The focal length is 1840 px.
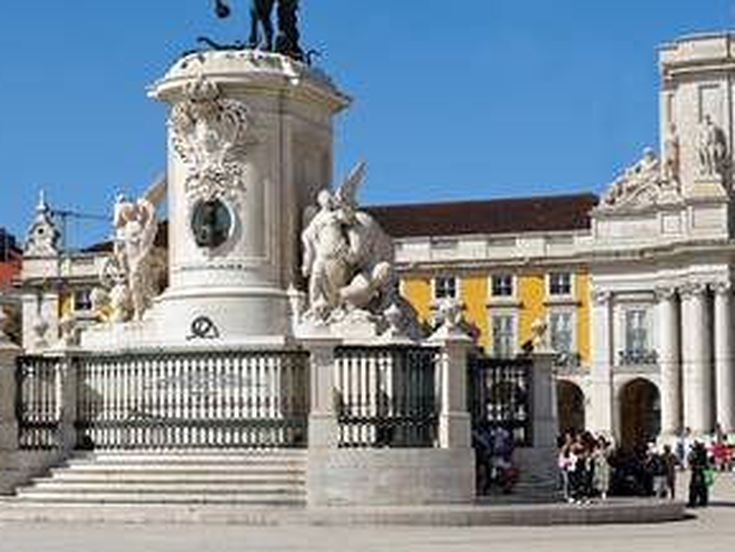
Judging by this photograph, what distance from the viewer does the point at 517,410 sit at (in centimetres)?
2719

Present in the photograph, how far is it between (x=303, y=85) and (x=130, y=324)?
4219 mm

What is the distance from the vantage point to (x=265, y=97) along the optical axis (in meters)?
25.9

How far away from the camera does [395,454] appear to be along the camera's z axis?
914 inches

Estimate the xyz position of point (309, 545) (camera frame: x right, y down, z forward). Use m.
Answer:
(-0.62, 2.83, 19.28)

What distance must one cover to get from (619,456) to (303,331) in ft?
27.8

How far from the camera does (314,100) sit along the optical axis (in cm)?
2666

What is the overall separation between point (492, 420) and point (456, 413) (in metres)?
3.12

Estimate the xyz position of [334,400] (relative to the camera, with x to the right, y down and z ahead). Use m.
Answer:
(-0.42, 1.59, 23.54)

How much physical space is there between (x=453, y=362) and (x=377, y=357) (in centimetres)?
99

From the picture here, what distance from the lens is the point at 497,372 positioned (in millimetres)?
27356

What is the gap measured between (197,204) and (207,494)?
439 centimetres

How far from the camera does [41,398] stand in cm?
2585

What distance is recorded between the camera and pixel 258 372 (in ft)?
79.7

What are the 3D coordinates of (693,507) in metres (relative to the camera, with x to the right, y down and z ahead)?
(5.71, 4.07, 32.45)

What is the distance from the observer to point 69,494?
24452 mm

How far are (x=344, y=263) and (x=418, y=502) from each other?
143 inches

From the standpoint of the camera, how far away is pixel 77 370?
84.4ft
